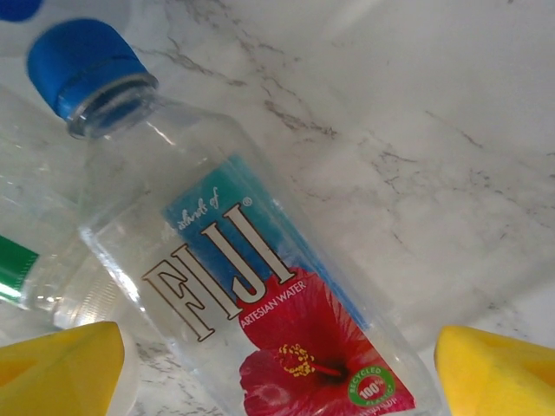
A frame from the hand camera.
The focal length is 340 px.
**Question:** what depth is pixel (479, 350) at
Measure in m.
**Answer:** About 0.08m.

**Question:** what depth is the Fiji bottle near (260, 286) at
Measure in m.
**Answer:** About 0.09m.

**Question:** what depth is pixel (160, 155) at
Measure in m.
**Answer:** About 0.09m.

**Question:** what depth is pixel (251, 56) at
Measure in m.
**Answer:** About 0.13m.

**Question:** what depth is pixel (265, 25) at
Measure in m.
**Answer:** About 0.12m.

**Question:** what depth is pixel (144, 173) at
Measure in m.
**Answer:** About 0.09m.

